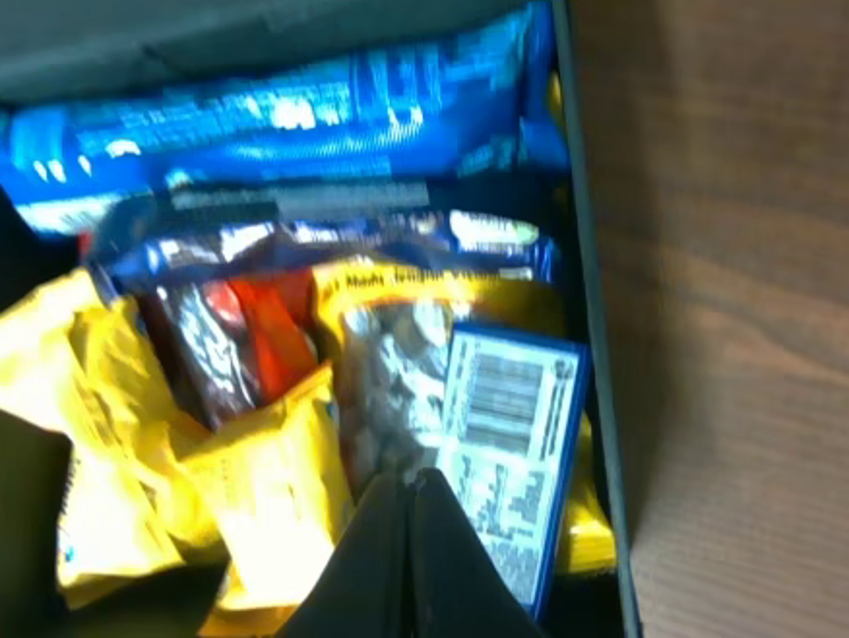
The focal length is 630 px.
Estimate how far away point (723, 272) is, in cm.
21.0
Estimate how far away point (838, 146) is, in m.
0.20
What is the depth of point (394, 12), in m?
0.17
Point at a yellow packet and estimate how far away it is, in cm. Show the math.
Position in the image: (266, 466)
Opposite edges: (204, 501), (344, 479)
Size in pixels = sqrt((344 - 204)^2 + (501 - 479)^2) = 142 px
Physical size: about 4.2 cm
Distance = focal length * physical size / size in pixels = 630 * 4.2 / 142 = 18.6 cm
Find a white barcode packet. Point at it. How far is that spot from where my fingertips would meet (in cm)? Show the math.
Where the fingertips would meet: at (403, 517), depth: about 9.5 cm
White barcode packet: at (516, 382), depth: about 16.6 cm
Ahead = object depth - fingertip depth = 16.6 - 9.5 = 7.1 cm
Right of the fingertips: about 2.9 cm
Down from the fingertips: about -0.9 cm
Distance = sqrt(ahead^2 + right^2 + down^2) = sqrt(7.1^2 + 2.9^2 + (-0.9)^2) = 7.7 cm
